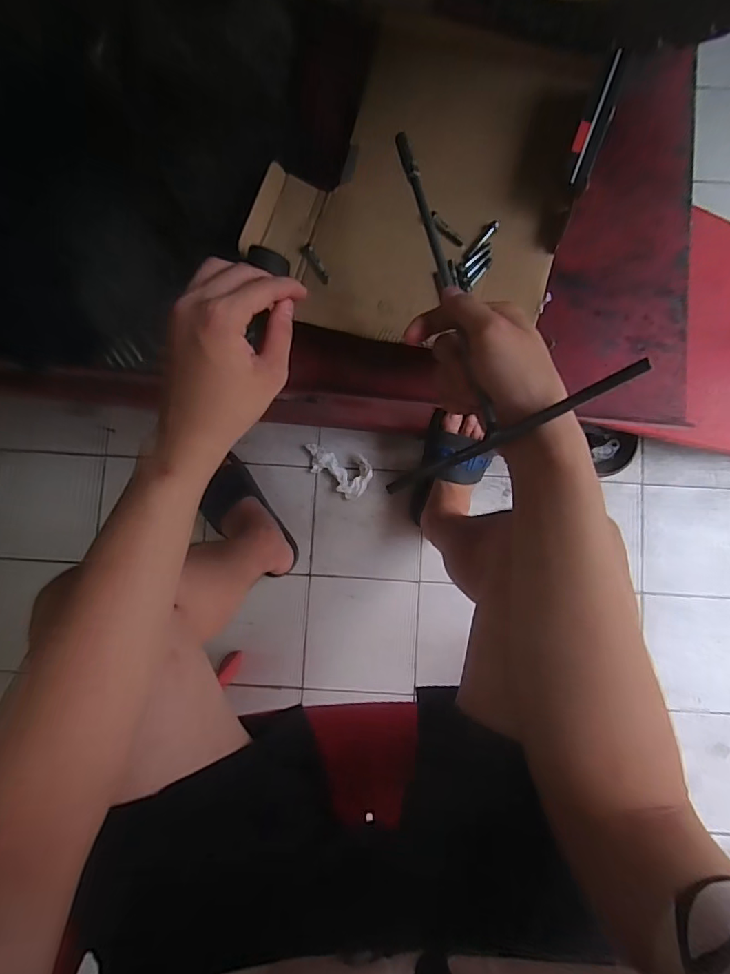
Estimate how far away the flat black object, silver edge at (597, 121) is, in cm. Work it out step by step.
Opposite edges: (623, 49), (569, 187)
True size ≈ 12.4 cm
Size in the image = sqrt((623 - 569)^2 + (187 - 49)^2) = 148 px
Focal length ≈ 490 px
Depth = focal length * true size / size in the image = 490 * 12.4 / 148 = 41.1 cm
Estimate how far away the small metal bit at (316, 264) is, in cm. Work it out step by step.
Opposite edges: (304, 244), (325, 285)
True size ≈ 4.2 cm
Size in the image = sqrt((325 - 304)^2 + (285 - 244)^2) = 46 px
Depth = focal length * true size / size in the image = 490 * 4.2 / 46 = 44.7 cm
